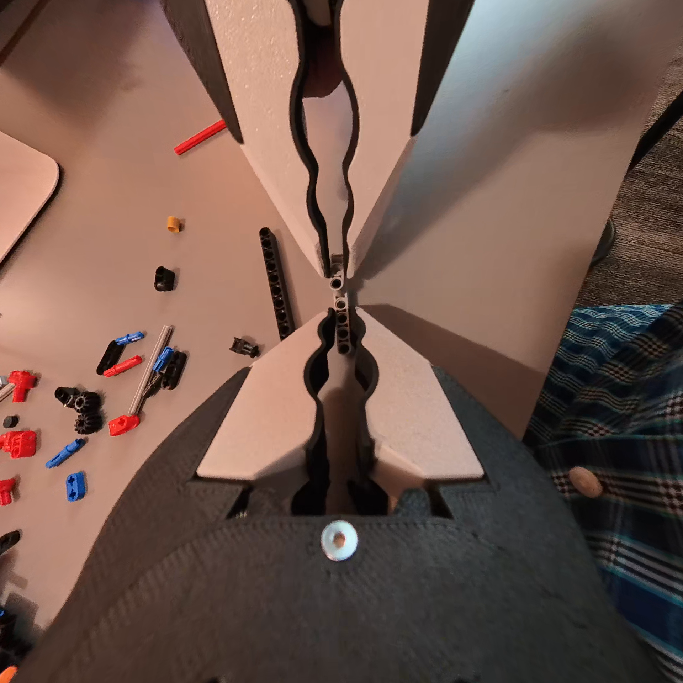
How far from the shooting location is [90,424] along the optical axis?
169 millimetres

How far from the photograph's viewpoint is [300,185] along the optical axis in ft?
0.365

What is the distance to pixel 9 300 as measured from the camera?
0.721 feet

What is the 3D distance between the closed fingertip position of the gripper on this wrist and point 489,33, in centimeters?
20.2

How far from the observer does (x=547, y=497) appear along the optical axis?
59mm

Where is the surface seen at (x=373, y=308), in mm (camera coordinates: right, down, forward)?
(17, -18, 155)

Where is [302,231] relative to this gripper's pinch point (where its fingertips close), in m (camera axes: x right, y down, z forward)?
(-0.017, -0.032, -0.028)

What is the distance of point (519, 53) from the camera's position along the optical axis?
0.172 m

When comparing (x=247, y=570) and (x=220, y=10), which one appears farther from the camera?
(x=220, y=10)

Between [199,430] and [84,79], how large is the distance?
15.35 inches

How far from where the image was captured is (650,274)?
0.794 metres

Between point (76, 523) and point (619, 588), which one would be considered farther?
point (76, 523)

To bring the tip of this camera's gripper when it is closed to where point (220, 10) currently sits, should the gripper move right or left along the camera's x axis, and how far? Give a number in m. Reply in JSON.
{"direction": "left", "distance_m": 0.035}

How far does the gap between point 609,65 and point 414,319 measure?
0.177 m

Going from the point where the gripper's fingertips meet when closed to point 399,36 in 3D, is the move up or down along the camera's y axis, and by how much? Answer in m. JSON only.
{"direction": "up", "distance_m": 0.074}

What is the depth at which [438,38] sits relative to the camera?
8.4 centimetres

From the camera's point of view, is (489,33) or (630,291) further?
(630,291)

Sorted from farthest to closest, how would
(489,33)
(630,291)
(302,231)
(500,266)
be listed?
(630,291)
(489,33)
(500,266)
(302,231)

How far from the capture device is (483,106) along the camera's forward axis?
0.553 ft

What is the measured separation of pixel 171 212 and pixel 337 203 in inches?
4.81

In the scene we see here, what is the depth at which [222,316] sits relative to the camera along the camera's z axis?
0.175 metres

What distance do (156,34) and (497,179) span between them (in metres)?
0.333

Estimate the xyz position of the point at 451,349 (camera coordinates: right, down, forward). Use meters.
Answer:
(0.054, 0.004, 0.141)

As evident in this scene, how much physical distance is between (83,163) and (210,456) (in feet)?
1.012

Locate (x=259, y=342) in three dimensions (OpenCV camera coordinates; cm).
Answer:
(-4.7, 0.1, 16.5)

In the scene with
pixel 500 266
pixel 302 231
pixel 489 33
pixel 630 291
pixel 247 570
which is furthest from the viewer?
pixel 630 291

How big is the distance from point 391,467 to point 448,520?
0.017m
